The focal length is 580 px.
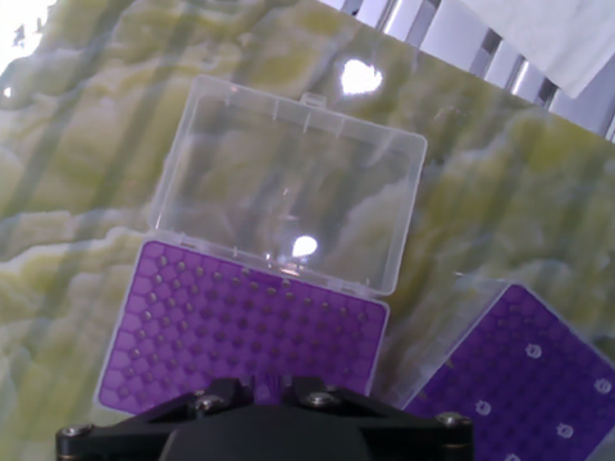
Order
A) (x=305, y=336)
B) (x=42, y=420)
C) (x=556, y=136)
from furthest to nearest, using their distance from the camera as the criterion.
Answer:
1. (x=556, y=136)
2. (x=42, y=420)
3. (x=305, y=336)

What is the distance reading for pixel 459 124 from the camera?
333 mm

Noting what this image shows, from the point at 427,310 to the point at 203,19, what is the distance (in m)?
0.210

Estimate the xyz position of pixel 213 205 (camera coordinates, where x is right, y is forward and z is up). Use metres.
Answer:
(-0.052, 0.315, 0.014)

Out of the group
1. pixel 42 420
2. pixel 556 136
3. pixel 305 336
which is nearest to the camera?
pixel 305 336

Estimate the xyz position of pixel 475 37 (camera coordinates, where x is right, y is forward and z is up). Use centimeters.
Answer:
(9.8, 34.4, 11.2)

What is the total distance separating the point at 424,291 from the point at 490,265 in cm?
3.8

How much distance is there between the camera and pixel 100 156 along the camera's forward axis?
32.1 centimetres

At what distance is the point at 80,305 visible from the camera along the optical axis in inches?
12.43

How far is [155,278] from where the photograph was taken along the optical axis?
11.02 inches

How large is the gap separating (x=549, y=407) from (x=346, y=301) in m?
0.109

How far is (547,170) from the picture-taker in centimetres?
33.7

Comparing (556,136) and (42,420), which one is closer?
(42,420)

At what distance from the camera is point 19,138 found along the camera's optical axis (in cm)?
31.8

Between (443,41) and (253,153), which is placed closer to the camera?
(253,153)

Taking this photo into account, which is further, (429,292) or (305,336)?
(429,292)

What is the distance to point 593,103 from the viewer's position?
13.79 inches

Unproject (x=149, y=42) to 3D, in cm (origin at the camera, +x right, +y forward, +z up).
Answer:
(-9.1, 32.7, 10.8)

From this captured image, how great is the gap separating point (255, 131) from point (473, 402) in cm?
17.9

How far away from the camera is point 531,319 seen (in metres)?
0.288

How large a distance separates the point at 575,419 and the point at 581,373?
2.2cm

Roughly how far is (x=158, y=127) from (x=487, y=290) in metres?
0.207

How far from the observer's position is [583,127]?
0.340 metres
